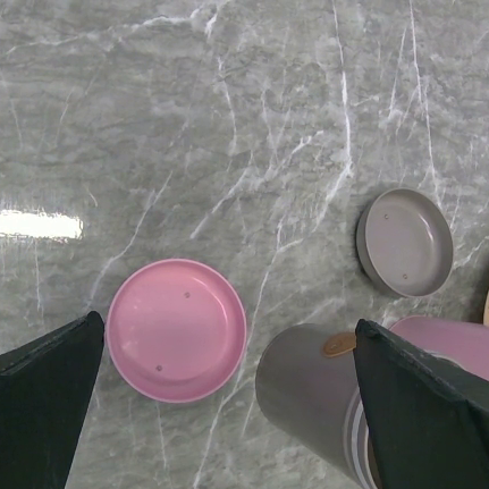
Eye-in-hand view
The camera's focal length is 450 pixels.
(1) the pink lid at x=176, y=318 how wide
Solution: 11.2 cm
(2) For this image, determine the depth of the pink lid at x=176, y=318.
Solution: 36.7 cm
